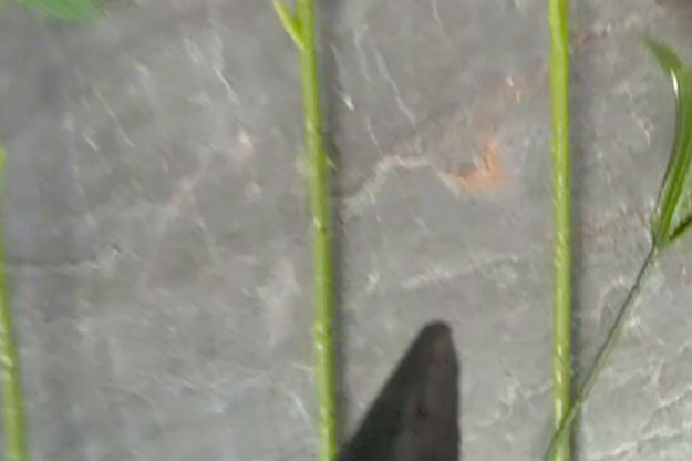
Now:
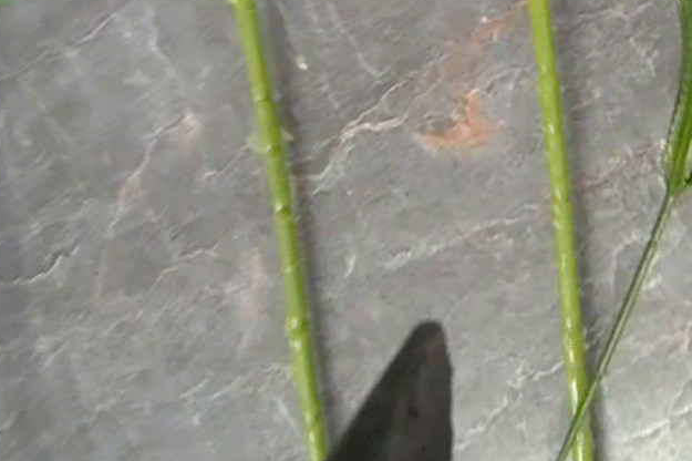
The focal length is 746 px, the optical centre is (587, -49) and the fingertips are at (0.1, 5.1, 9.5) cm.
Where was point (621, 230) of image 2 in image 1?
[610, 274]
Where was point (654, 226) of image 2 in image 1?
[639, 273]
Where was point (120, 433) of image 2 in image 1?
[147, 413]
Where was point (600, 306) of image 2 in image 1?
[587, 337]
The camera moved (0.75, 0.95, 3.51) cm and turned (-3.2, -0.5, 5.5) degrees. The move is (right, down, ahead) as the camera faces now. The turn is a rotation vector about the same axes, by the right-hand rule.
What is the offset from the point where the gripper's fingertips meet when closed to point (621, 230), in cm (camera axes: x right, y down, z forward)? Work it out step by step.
Match in image 1: (610, 274)
Lens distortion: small, but non-square pixels can throw off triangulation
Depth ≈ 17.2 cm
Right of the camera ≈ 0.8 cm
Down from the camera ≈ 6.0 cm
From the fingertips = (right, down, depth) - fingertips = (0.8, 6.0, 17.2) - (0.1, 5.1, 9.5) = (0.7, 0.9, 7.7) cm
If I closed now, would that point be between the fingertips? no
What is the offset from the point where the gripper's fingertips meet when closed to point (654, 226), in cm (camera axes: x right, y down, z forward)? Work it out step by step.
Match in image 1: (639, 273)
Lens distortion: small, but non-square pixels can throw off triangulation
Depth ≈ 16.0 cm
Right of the camera ≈ 1.4 cm
Down from the camera ≈ 5.5 cm
From the fingertips = (right, down, depth) - fingertips = (1.4, 5.5, 16.0) - (0.1, 5.1, 9.5) = (1.3, 0.4, 6.5) cm
If I closed now, would that point be between the fingertips? no
